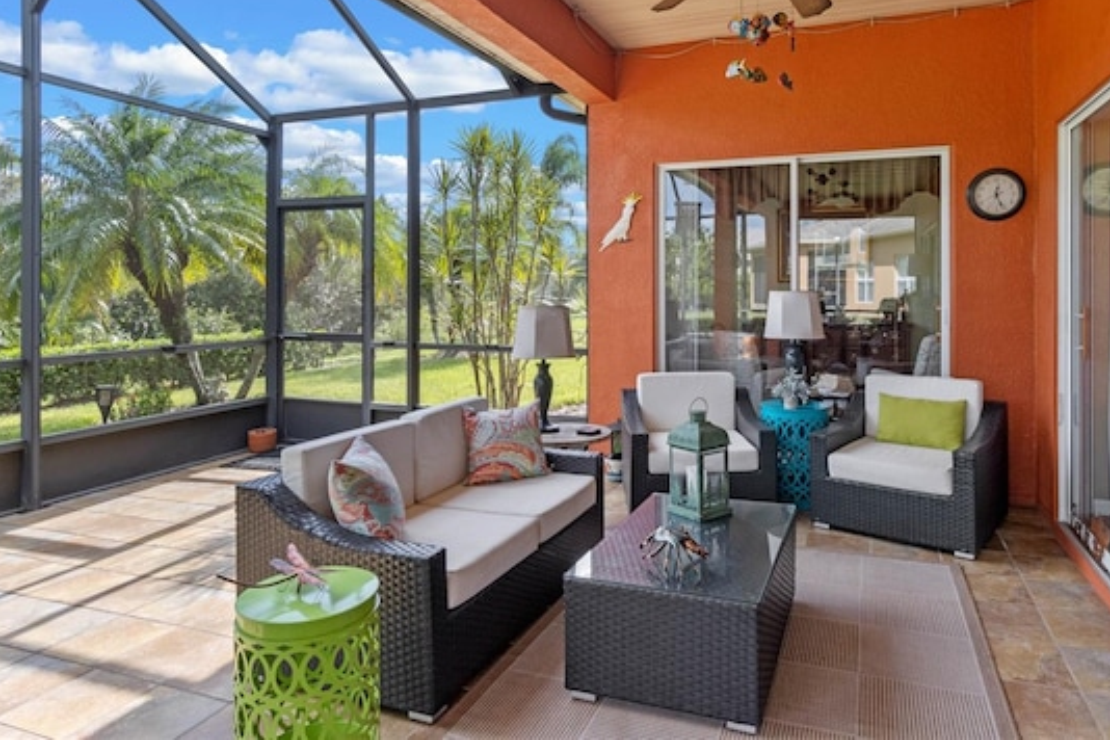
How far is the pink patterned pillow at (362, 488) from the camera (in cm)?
252.0
